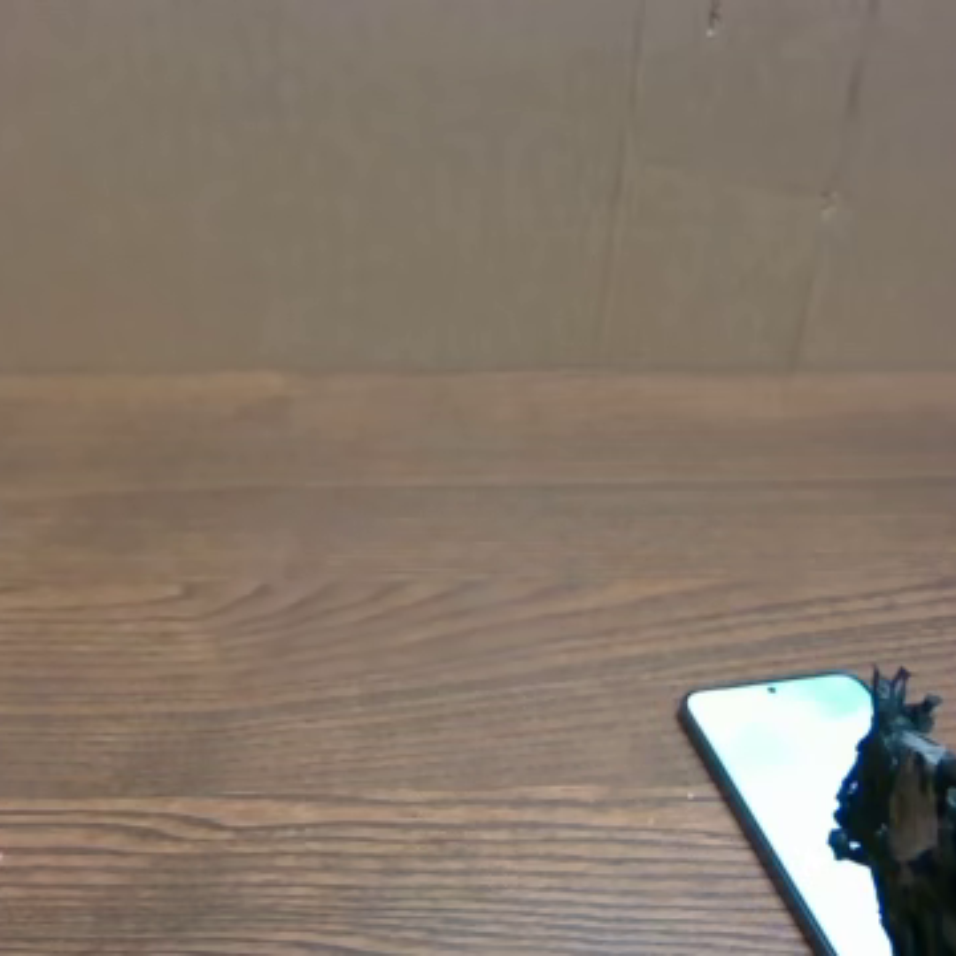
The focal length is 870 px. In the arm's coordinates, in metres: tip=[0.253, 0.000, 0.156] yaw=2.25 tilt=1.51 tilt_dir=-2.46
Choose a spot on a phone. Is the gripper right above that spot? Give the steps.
Phone: pixel (776, 731)
Spot straight below the gripper: below the image
Offset right in the image ≈ 0.143 m
Offset up in the image ≈ 0.160 m
Image right, in the arm's axes = (cos(yaw), sin(yaw)) = (cos(2.25), sin(2.25)) = (-0.628, 0.778)
Image up, in the arm's axes = (-sin(yaw), cos(yaw)) = (-0.778, -0.628)
Move = offset right · image right + offset up · image up = 0.143 · (-0.628, 0.778) + 0.160 · (-0.778, -0.628) = (-0.214, 0.011) m
Goal = tip + move = (0.253, 0.000) + (-0.214, 0.011) = (0.039, 0.011) m
Length of the move = √((-0.214)² + 0.011²) = 0.214 m
Lined up (within 0.02 m)? 0.214 ≥ 0.02, so no
